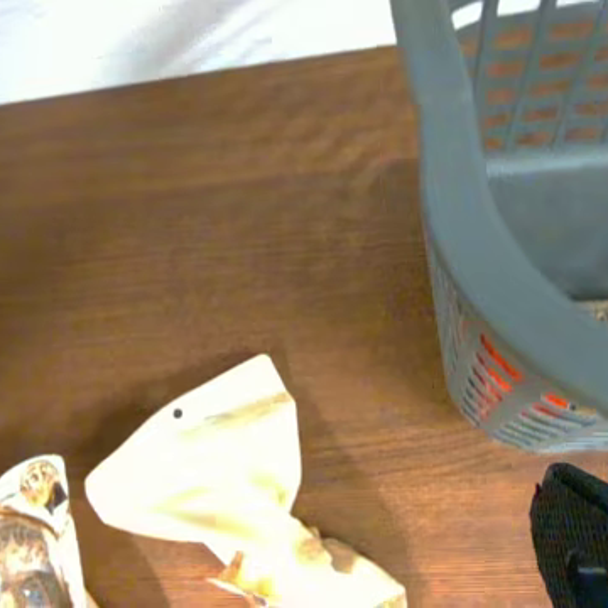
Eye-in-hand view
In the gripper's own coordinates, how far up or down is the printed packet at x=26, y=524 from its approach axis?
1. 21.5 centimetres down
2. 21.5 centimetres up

1.

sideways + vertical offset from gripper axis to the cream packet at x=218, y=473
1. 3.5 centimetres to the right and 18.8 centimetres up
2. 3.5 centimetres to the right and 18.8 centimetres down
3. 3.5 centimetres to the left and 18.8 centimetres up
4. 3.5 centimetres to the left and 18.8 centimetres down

4.

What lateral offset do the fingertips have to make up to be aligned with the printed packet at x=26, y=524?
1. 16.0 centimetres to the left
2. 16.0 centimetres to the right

1.

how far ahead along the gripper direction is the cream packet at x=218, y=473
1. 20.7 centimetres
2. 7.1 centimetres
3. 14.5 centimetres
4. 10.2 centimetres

1.

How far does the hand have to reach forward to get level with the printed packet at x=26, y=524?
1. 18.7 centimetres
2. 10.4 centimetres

1.

